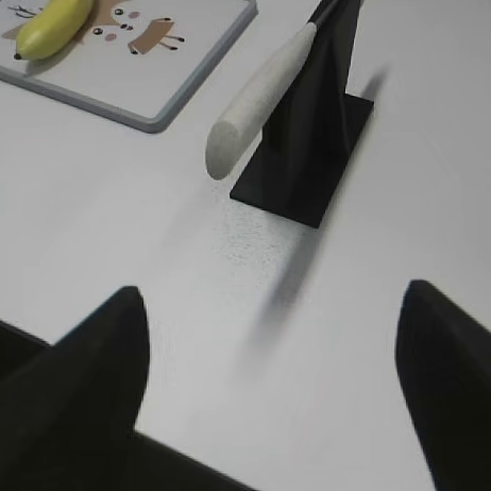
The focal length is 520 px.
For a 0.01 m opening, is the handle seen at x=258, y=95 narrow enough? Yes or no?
No
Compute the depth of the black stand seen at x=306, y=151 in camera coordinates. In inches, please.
16.2 in
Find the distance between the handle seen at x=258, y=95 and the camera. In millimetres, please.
286 mm
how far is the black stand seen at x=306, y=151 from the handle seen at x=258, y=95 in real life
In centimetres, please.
13.1 cm
